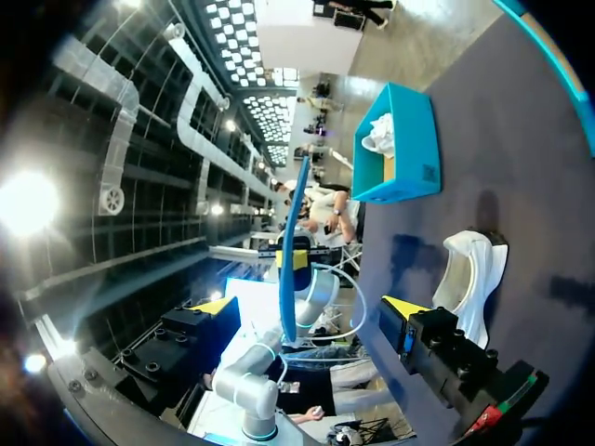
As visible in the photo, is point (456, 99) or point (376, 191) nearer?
point (456, 99)

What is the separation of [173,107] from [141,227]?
318.1 centimetres

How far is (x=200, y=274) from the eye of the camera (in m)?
6.36

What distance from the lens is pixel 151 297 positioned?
380.6cm

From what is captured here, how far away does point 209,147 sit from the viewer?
5689 millimetres

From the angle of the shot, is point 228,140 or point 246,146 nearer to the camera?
point 228,140

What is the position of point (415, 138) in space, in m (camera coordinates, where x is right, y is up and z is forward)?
(0.256, 0.220, 0.395)

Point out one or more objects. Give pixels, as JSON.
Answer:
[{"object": "insole", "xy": [288, 286]}, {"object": "shoe", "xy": [469, 278]}]

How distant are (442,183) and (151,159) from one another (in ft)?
18.23

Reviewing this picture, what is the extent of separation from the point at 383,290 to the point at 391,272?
9.3 centimetres

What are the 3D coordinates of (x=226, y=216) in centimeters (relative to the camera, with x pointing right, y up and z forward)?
(-350.2, 51.9, 761.5)

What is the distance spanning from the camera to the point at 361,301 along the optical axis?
908 mm

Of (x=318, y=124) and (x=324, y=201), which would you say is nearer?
(x=324, y=201)

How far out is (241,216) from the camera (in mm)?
7993

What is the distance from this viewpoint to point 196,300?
240.98 inches

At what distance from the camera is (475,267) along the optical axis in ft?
0.67

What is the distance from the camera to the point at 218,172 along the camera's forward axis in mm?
6857

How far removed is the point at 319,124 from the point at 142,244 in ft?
23.66
